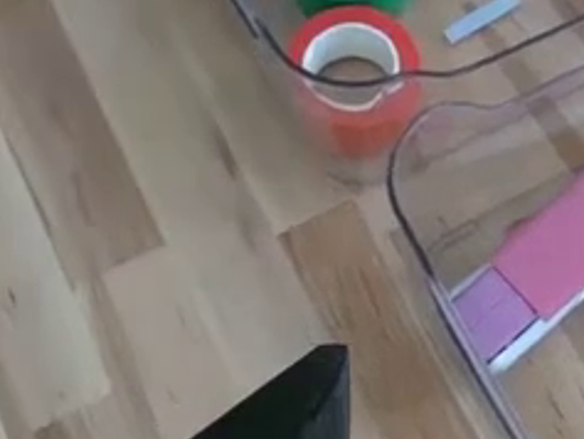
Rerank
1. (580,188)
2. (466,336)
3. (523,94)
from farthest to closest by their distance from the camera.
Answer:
(523,94)
(580,188)
(466,336)

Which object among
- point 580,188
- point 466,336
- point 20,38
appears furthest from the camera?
point 20,38

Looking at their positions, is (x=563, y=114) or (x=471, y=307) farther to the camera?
(x=563, y=114)

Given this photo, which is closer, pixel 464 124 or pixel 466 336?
pixel 466 336

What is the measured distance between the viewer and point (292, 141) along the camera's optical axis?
0.379m

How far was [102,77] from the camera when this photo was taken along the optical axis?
398mm

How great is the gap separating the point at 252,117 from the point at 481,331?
0.511 ft

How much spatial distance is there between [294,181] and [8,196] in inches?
4.94

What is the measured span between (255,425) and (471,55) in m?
0.335

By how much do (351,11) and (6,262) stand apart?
0.187 m

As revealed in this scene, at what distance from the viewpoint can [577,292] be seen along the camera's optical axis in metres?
0.282

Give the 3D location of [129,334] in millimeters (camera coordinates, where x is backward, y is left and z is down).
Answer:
(-351, 66, 48)

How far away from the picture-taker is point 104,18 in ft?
1.347

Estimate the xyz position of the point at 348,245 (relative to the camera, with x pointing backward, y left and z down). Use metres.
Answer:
(-0.358, -0.026, 0.012)

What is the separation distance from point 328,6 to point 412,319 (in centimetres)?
15.3

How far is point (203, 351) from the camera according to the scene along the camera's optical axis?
0.346 m

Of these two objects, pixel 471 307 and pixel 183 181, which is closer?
pixel 471 307

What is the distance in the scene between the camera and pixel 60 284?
361 mm

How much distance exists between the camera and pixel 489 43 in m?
0.390

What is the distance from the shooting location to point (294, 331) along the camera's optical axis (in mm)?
345

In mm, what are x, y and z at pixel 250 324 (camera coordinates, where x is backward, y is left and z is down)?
(-348, 16, 45)

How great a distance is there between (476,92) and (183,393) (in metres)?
0.192

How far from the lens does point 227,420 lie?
0.084 m
